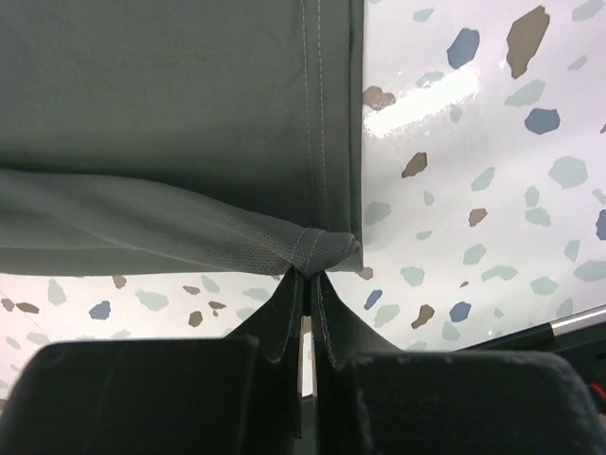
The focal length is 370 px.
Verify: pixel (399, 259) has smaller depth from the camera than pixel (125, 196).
Nope
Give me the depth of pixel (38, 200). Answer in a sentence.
Pixel (38, 200) is at a depth of 18.6 centimetres.
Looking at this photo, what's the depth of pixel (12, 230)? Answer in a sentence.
Looking through the camera, pixel (12, 230) is about 19.3 centimetres away.
